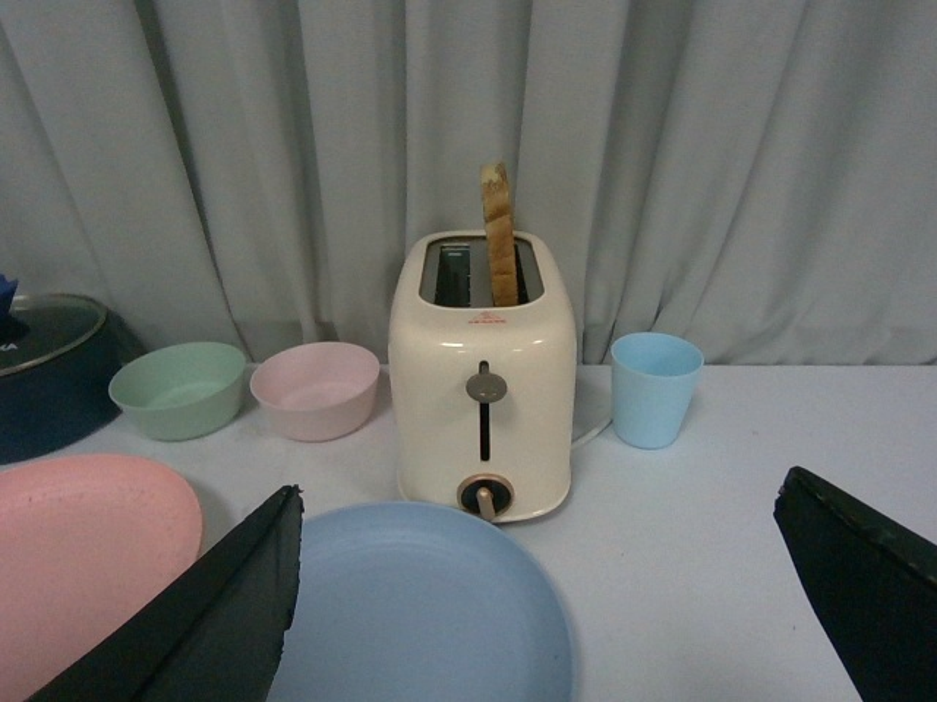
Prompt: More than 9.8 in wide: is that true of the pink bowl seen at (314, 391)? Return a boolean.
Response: False

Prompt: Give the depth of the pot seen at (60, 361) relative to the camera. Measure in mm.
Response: Maybe 491 mm.

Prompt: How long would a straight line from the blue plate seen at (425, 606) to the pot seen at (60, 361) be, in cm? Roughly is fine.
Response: My estimate is 38 cm.

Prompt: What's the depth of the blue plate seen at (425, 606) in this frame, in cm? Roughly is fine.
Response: Estimated at 37 cm.

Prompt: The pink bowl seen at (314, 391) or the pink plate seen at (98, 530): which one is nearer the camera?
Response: Looks like the pink plate.

